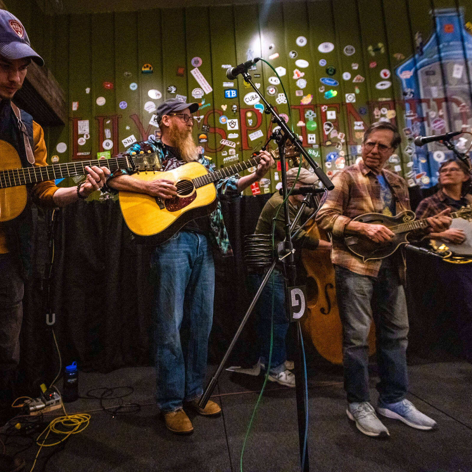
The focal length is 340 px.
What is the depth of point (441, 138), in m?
1.998
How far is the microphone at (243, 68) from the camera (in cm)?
185.8
